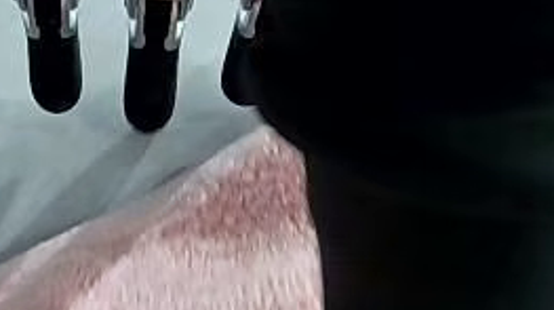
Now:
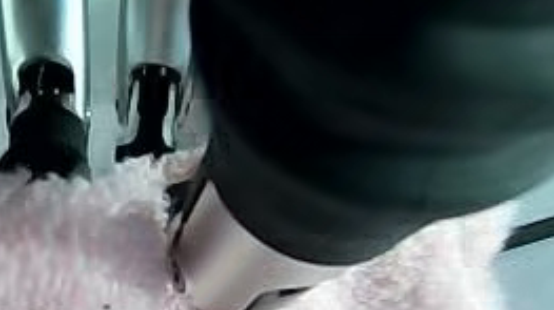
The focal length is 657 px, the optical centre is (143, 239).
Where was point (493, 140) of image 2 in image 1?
on the gripper
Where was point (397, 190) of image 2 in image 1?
on the gripper
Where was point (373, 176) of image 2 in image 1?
on the gripper
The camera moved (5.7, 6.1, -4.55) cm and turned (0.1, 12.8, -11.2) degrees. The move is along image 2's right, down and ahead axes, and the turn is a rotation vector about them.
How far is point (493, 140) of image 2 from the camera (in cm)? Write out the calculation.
In image 1: it moves with the camera, so can't triangulate
Estimated depth ~ 5.7 cm
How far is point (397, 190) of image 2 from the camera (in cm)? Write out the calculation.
In image 1: it moves with the camera, so can't triangulate
Estimated depth ~ 6.4 cm
